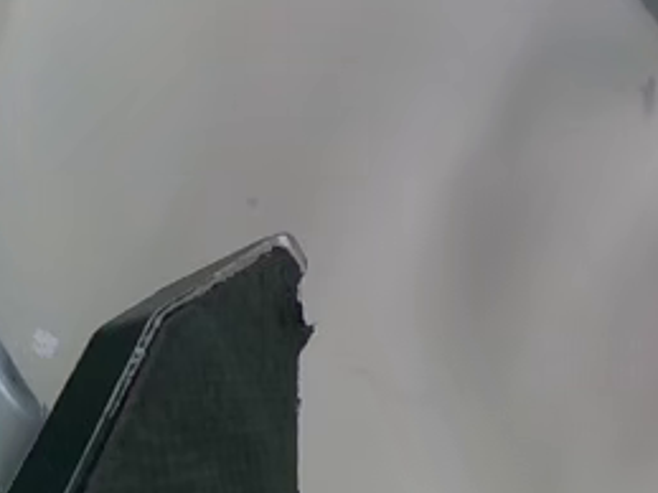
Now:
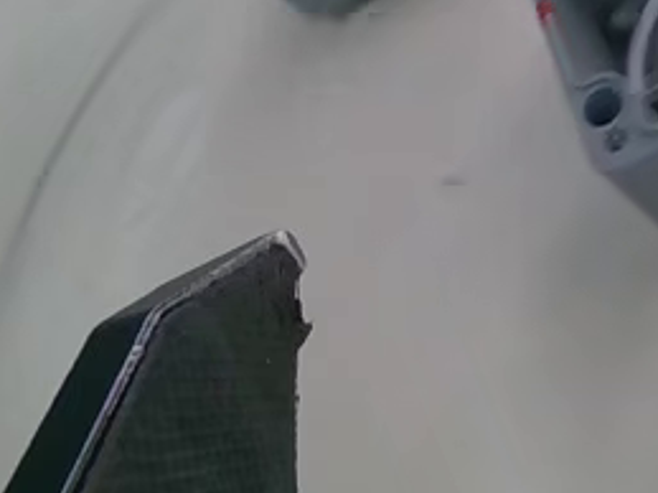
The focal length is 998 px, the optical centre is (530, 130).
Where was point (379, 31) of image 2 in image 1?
out of view
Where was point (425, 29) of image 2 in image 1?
out of view
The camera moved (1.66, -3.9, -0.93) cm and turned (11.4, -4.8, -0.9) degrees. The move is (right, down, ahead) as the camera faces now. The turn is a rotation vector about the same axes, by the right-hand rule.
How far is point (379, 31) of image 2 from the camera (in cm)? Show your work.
In image 1: out of view, so can't triangulate
Estimated depth ≈ 26.9 cm
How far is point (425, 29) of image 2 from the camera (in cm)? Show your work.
In image 1: out of view, so can't triangulate
Estimated depth ≈ 25.6 cm
